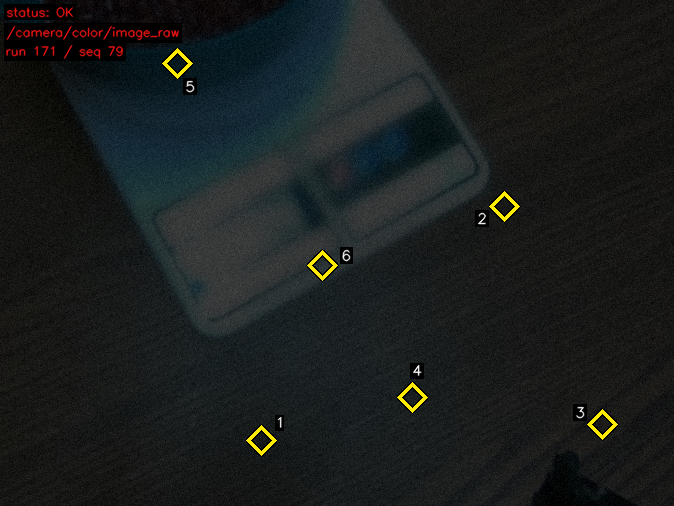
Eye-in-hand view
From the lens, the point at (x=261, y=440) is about 27.2cm away.
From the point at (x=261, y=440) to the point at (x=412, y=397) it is 6.9cm.
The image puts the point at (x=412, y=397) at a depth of 28.5cm.
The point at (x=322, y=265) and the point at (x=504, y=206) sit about 9.4cm from each other.
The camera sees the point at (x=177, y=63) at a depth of 21.8cm.
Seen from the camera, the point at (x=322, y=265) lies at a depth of 28.1cm.
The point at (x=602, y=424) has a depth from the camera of 29.2cm.
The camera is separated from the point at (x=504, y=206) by 31.5cm.
